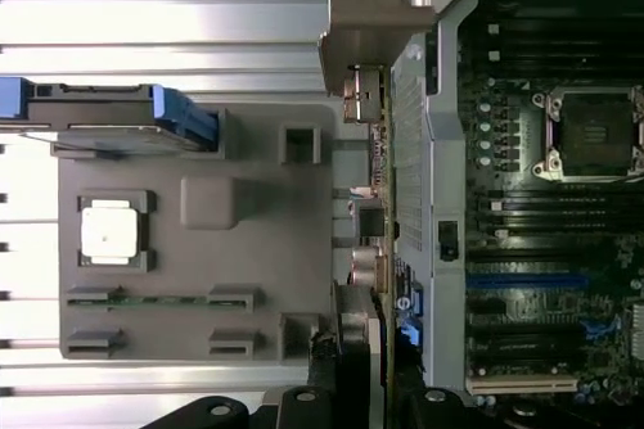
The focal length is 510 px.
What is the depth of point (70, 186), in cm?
40.1
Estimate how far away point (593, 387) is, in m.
0.41
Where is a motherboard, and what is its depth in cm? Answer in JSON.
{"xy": [606, 129], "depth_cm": 39.8}
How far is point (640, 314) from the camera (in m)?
0.40
